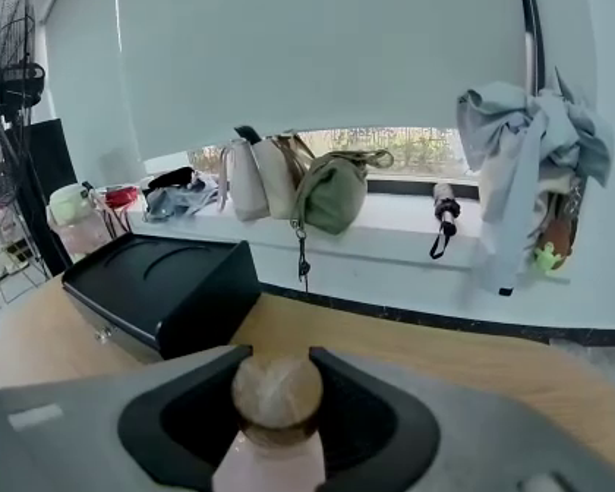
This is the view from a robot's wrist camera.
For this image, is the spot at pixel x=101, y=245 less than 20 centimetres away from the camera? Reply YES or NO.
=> NO.
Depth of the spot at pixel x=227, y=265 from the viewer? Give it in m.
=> 0.209 metres.
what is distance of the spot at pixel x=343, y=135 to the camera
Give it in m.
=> 0.808 metres.
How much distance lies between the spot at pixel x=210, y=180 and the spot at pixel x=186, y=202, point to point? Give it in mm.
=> 154 millimetres.
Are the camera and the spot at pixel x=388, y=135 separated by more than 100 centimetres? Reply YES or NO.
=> NO.
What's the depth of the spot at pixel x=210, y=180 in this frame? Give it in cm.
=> 87.2 centimetres.
